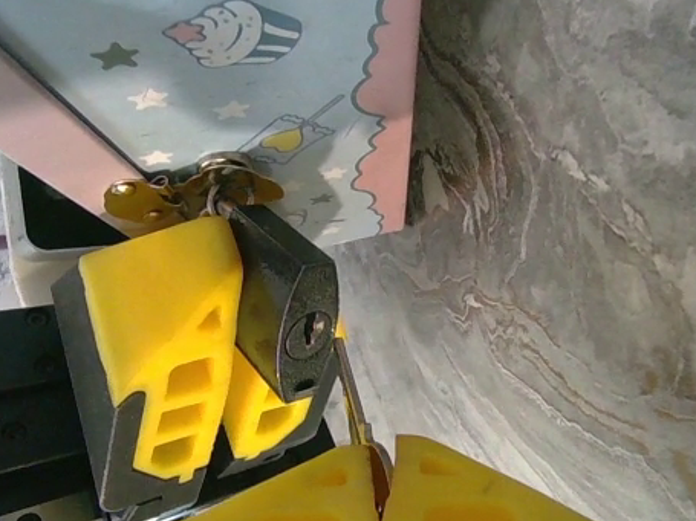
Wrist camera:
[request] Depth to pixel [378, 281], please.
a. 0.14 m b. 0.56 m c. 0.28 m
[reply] c. 0.28 m
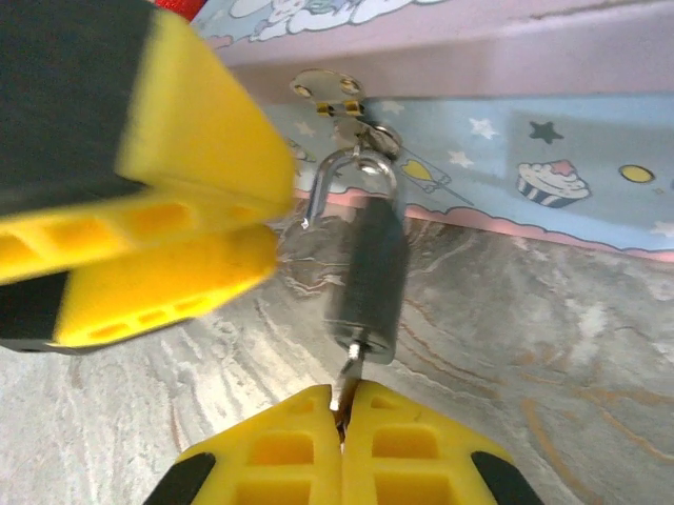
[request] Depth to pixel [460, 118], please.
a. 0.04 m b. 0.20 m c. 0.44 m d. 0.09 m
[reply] d. 0.09 m
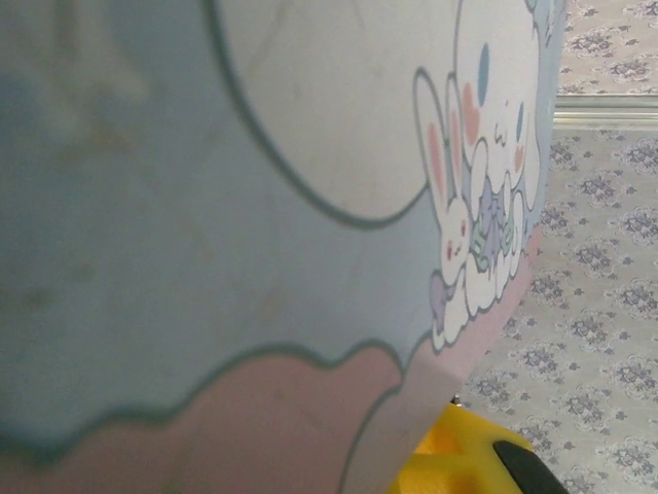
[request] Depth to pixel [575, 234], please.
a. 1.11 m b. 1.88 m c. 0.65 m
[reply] c. 0.65 m
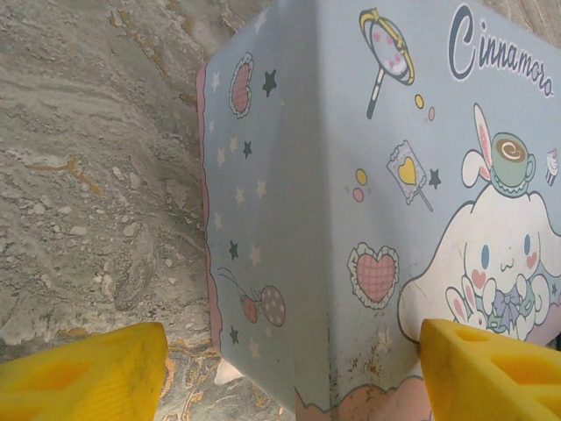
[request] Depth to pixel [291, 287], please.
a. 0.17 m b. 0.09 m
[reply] b. 0.09 m
